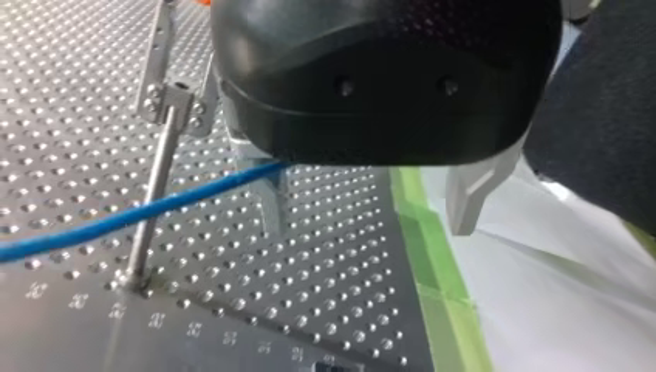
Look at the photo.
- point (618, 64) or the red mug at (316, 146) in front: No red mug visible.
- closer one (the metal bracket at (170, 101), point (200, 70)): metal bracket at (170, 101)
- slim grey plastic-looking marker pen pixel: No slim grey plastic-looking marker pen in view.
